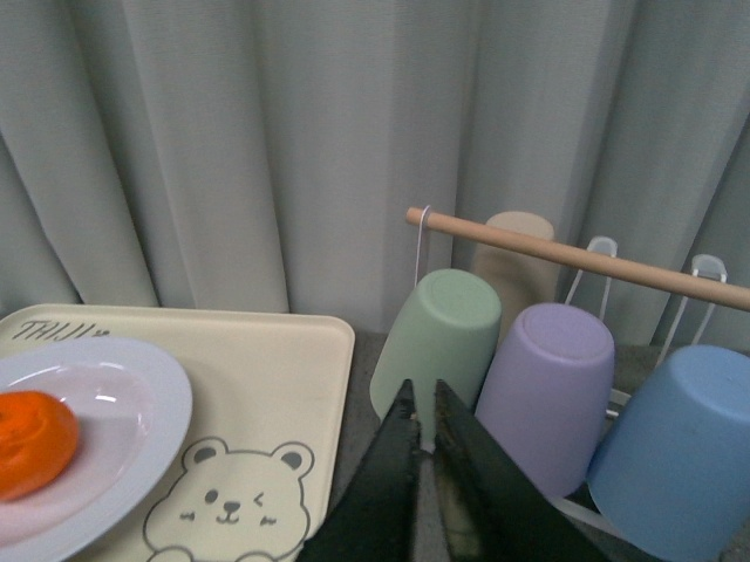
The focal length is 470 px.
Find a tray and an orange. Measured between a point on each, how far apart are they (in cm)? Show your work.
Tray: at (253, 463), depth ≈ 36.1 cm
Orange: at (38, 424), depth ≈ 32.1 cm
Difference across the image ≈ 14.6 cm
Depth difference = 36.1 - 32.1 = 4.0 cm
Distance = √(difference across the image² + depth difference²) = √(14.6² + 4.0²) = 15.1 cm
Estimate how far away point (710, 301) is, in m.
0.266
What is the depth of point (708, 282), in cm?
26.6
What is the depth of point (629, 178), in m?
0.438
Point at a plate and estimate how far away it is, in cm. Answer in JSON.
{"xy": [125, 389], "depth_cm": 40.8}
